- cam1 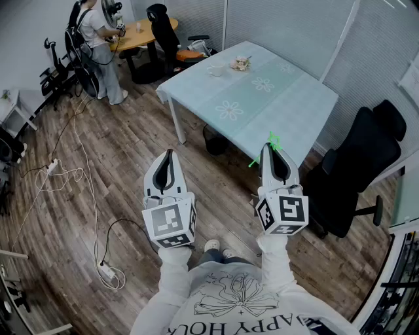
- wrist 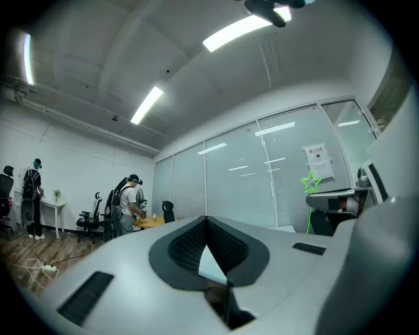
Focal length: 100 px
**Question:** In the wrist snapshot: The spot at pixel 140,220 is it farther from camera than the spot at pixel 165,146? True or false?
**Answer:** false

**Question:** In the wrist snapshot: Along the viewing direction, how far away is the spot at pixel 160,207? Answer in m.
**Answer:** 2.67

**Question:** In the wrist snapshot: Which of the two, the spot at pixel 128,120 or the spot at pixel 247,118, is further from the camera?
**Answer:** spot at pixel 128,120

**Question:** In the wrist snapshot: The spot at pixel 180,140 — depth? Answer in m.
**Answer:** 2.73

